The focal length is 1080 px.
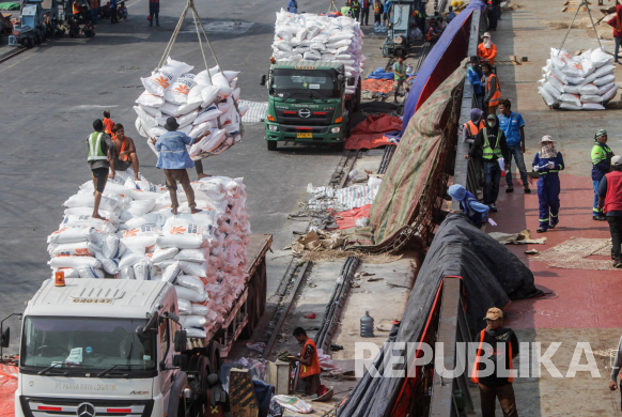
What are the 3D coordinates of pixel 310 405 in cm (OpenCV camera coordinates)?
(-1, 259, 1424)

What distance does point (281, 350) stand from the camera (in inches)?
673

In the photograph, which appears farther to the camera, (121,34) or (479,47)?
(121,34)

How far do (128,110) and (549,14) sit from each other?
1580cm

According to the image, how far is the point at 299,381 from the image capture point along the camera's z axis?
49.3 feet

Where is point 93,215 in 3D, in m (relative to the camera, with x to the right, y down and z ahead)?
(-3.05, 0.10, 15.16)

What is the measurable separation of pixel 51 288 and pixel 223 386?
9.98 ft

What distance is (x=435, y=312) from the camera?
11519mm

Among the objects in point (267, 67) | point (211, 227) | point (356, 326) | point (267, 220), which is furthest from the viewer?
point (267, 67)

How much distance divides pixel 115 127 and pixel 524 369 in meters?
9.37

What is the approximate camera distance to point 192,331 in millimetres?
14339

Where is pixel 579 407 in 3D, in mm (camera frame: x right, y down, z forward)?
(2767, 2053, 11188)

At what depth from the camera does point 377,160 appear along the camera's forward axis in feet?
94.3

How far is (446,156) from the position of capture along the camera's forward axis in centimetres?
2129

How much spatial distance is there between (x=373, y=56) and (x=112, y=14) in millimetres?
13277

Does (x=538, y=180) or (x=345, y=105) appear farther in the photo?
(x=345, y=105)

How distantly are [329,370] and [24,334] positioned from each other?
5272mm

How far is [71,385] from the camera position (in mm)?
12023

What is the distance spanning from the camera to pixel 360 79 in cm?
3410

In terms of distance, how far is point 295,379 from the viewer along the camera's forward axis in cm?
1503

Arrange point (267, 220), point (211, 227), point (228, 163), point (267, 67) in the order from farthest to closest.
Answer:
point (267, 67)
point (228, 163)
point (267, 220)
point (211, 227)

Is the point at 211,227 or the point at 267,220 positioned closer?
the point at 211,227

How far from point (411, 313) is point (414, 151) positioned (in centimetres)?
931
